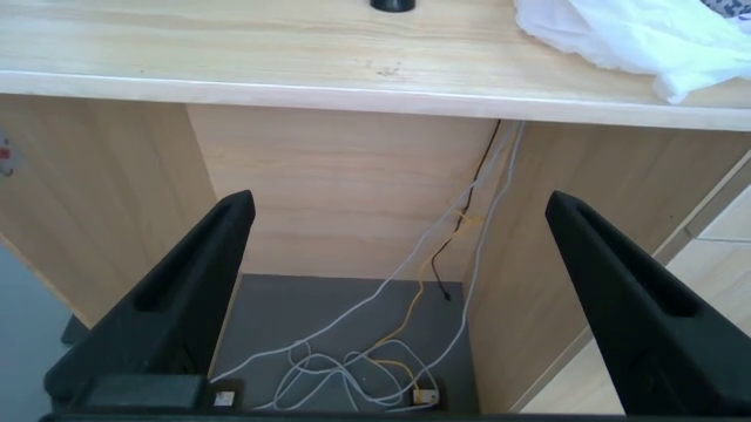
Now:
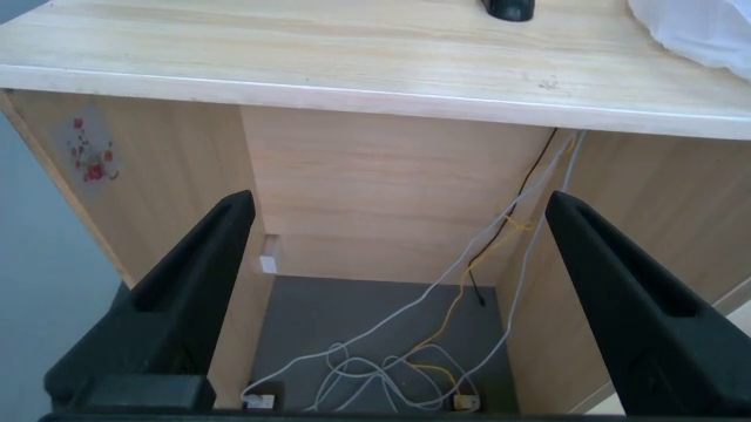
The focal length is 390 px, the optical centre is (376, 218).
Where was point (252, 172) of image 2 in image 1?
[207, 172]
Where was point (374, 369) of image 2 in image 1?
[335, 365]
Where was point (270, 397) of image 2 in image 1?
[230, 394]
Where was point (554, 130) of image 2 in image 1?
[498, 122]
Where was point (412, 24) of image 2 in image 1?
[281, 16]
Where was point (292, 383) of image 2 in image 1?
[253, 380]
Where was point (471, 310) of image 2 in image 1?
[434, 305]
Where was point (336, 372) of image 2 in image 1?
[297, 368]
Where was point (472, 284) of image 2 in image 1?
[436, 279]
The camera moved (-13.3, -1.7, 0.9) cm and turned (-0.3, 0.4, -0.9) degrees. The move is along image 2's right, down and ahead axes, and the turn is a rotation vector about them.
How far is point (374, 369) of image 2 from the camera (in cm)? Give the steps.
In image 1: (335, 365)
Lens distortion: small
Without the rotation = (335, 365) rotated by (0.3, -0.4, 0.9) degrees = (330, 362)
Shift in x = 330 - 374 = -44 px
Pixels from centre = 330 - 376 = -46 px
Depth = (focal length × move right - pixels from centre × move ahead) / shift = (390 × (-13.3) - (-46) × 0.9) / (-44) = (-5187 - (-41.4)) / (-44) = -5145.6 / (-44) = 116.9 cm
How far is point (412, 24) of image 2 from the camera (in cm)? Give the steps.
In image 1: (281, 16)
Lens distortion: small
Without the rotation = (281, 16) rotated by (0.3, -0.4, 0.9) degrees = (281, 12)
Shift in x = 281 - 412 = -131 px
Pixels from centre = 281 - 376 = -95 px
Depth = (focal length × move right - pixels from centre × move ahead) / shift = (390 × (-13.3) - (-95) × 0.9) / (-131) = (-5187 - (-85.5)) / (-131) = -5101.5 / (-131) = 38.9 cm
